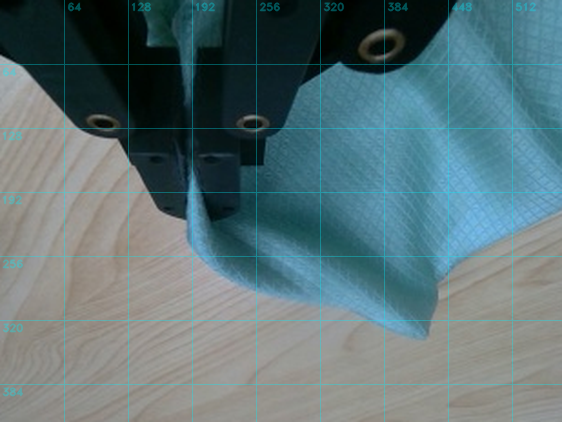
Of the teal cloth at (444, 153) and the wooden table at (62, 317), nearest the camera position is the teal cloth.
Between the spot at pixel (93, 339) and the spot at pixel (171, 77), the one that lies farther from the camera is the spot at pixel (93, 339).
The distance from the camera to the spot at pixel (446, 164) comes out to 12.5 centimeters.
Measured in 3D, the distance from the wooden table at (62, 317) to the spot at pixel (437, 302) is 19.8 centimeters.
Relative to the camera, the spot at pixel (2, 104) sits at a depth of 14.9 centimeters.
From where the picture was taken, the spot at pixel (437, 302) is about 17.1 centimeters away.
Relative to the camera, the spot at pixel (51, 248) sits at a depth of 18.8 centimeters.
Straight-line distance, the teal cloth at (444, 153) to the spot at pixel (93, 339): 21.0 centimeters.
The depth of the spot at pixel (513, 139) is 10.9 centimeters.
